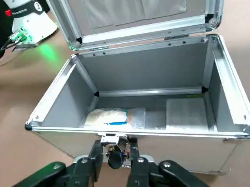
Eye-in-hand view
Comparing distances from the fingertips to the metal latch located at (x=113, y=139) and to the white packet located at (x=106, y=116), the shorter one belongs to the metal latch.
